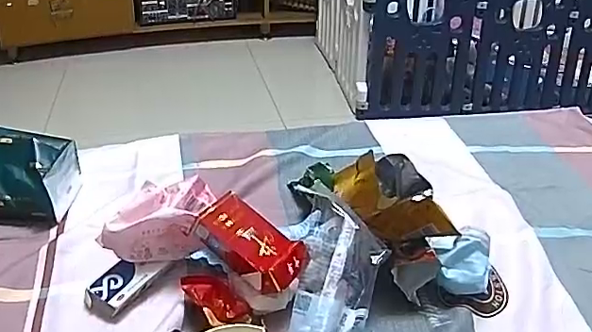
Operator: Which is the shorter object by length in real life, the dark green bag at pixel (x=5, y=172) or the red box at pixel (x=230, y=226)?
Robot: The red box
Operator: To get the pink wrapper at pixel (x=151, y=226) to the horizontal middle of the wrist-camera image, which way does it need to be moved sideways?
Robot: Right
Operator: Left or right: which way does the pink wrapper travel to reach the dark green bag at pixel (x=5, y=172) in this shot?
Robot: Left
